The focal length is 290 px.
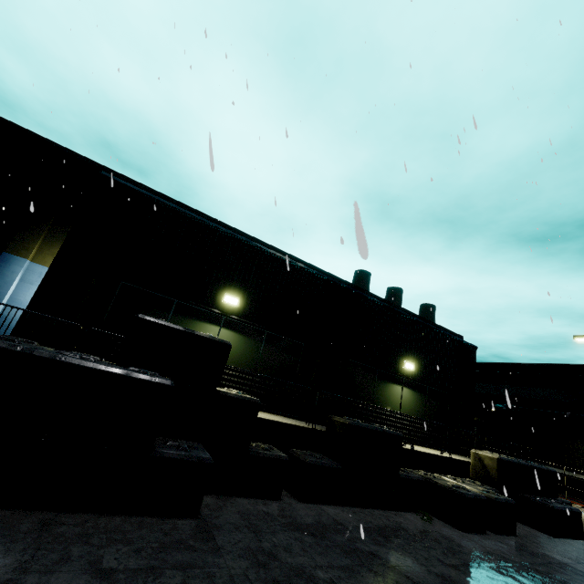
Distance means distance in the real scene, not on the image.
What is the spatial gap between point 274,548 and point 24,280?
15.4 m

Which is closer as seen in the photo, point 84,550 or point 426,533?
point 84,550

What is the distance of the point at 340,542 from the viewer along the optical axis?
4914 mm

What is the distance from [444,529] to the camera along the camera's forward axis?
6.95 meters

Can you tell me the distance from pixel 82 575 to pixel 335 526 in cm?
424

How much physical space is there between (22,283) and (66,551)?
14.3 meters

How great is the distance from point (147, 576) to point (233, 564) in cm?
104

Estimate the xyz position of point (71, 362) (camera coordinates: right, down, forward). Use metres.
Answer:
(-3.12, 1.00, 4.13)

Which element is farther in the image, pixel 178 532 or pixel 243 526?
pixel 243 526

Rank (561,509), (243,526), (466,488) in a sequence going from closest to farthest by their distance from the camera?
(243,526) → (466,488) → (561,509)

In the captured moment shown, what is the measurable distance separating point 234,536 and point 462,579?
375 centimetres

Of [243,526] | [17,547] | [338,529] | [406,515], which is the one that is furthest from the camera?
[406,515]

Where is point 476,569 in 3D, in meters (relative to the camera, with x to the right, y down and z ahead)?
(3.29, 4.94, 5.19)

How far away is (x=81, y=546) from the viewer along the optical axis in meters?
3.23

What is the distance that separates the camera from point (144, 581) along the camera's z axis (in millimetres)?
2951

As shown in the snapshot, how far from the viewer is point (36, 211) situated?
44.8 ft

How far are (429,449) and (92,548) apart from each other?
38.6 ft

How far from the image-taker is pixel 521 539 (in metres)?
7.71

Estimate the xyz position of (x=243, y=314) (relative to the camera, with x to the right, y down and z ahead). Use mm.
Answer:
(-1563, 716, 9352)

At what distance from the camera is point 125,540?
352 centimetres

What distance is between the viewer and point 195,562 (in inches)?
136

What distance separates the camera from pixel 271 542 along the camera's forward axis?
4.34 m

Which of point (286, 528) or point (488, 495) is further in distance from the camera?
point (488, 495)
